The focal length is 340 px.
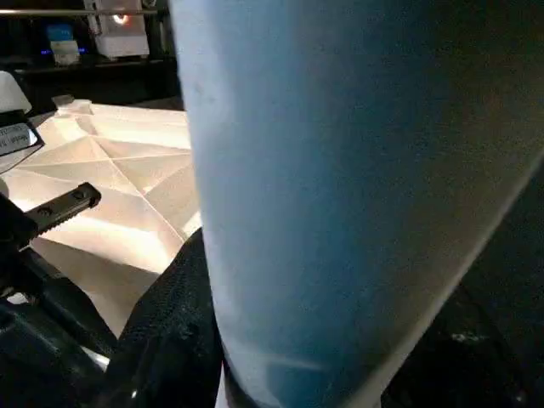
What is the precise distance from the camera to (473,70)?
0.039 m

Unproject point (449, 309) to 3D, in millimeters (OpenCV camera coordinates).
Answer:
(37, 22, 70)

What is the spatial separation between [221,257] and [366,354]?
3.4cm

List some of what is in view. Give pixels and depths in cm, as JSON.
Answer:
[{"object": "leg", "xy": [340, 169], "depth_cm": 4.6}]

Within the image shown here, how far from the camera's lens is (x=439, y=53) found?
0.038 meters

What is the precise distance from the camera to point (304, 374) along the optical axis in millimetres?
67

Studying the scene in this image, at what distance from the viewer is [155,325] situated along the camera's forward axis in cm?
6.5

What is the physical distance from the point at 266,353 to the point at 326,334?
0.045 feet

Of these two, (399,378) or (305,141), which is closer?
(305,141)

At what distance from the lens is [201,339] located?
68mm

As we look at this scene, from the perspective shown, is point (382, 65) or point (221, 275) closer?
point (382, 65)

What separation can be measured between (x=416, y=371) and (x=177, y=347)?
0.051 meters

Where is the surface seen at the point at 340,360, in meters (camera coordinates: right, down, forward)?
(0.013, 0.030, 0.065)

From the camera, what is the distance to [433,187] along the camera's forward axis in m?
0.047

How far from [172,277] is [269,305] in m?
0.026

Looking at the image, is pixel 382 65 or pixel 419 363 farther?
pixel 419 363

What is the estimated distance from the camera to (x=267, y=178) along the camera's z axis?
49 mm

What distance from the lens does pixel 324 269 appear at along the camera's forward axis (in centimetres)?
5.4
